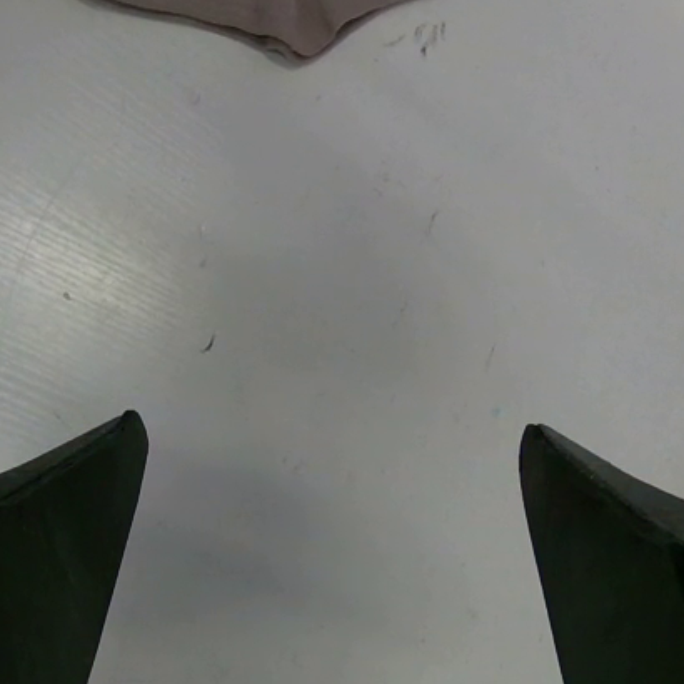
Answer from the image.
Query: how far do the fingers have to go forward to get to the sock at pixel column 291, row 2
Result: 26.7 cm
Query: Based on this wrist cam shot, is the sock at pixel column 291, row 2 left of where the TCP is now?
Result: yes
